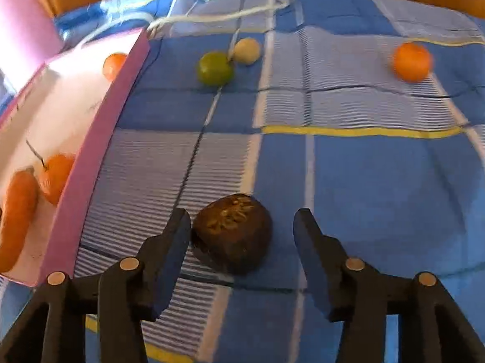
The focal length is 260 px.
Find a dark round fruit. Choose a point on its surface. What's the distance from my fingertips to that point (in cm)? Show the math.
Where the fingertips would meet: pixel (243, 215), depth ≈ 12.9 cm
Dark round fruit: pixel (231, 233), depth ≈ 10.4 cm
Ahead = object depth - fingertip depth = 10.4 - 12.9 = -2.5 cm
Right of the fingertips ≈ -0.5 cm
Down from the fingertips ≈ 0.1 cm
Total distance = sqrt(ahead^2 + right^2 + down^2) = sqrt((-2.5)^2 + (-0.5)^2 + 0.1^2) = 2.6 cm
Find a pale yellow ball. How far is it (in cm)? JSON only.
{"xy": [247, 49], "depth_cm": 23.7}
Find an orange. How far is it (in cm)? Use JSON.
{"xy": [413, 62], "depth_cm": 17.9}
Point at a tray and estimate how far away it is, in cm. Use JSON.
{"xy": [69, 109], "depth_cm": 24.5}
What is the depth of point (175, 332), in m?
0.10
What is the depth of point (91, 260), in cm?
13.0
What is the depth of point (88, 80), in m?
0.28
